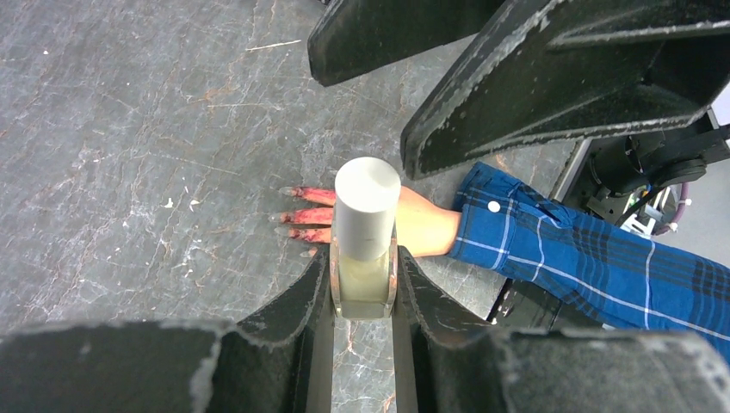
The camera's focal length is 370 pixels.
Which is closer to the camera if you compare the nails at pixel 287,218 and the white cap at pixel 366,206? Should be the white cap.
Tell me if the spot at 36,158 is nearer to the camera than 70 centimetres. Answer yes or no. yes
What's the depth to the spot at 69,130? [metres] Maybe 0.396 metres.
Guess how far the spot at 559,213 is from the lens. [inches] Close to 16.3 inches.
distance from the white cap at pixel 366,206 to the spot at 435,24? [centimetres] About 6.7 centimetres, straight-line.
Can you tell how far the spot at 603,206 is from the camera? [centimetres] Looks like 45.3 centimetres.
